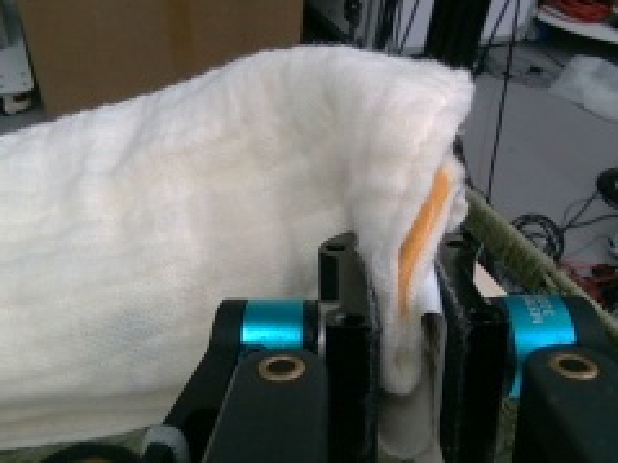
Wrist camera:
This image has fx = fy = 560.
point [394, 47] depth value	103 centimetres
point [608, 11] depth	231 centimetres
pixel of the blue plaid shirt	no blue plaid shirt visible
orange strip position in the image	[420, 231]
